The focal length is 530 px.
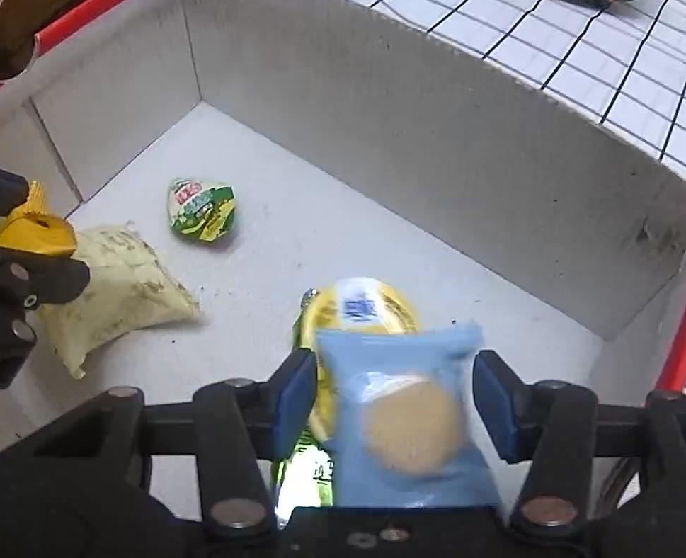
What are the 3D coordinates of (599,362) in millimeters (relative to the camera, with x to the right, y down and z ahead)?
(117, 40, 221)

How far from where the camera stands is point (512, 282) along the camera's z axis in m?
0.245

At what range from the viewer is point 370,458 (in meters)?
0.130

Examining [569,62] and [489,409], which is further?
[569,62]

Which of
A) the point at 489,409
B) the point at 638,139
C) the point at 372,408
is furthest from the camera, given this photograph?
the point at 638,139

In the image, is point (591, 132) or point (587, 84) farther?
point (587, 84)

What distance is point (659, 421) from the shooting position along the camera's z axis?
75 mm

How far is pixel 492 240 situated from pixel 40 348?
0.744 feet

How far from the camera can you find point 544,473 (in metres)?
0.065

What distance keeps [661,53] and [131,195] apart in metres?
0.415

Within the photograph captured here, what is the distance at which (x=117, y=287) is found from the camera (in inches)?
8.03

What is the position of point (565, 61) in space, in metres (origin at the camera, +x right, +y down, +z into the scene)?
(0.162, -0.160, 0.340)

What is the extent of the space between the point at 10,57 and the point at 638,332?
1.880 ft

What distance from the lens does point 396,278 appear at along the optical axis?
25.1 centimetres

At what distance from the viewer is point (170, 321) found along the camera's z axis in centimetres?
23.6

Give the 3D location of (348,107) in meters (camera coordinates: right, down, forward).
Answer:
(0.002, -0.079, 0.235)

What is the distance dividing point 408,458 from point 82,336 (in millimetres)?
149

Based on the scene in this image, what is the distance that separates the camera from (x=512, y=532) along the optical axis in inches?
2.17

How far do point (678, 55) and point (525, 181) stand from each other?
0.990 feet

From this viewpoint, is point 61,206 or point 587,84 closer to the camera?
point 61,206

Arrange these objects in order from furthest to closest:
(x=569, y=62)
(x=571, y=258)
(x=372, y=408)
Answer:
(x=569, y=62) → (x=571, y=258) → (x=372, y=408)

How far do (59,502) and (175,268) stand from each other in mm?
207

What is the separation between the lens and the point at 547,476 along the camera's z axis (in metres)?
0.064
